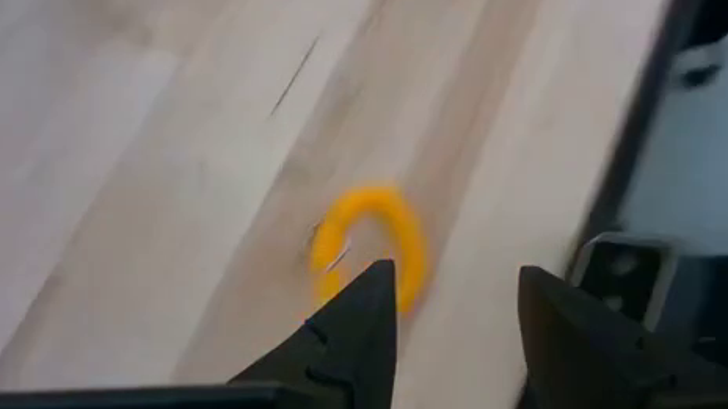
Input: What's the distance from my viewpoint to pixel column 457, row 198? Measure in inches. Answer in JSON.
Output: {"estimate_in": 8.5}
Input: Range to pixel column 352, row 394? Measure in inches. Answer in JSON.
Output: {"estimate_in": 2.4}
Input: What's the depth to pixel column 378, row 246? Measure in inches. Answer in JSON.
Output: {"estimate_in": 7.9}
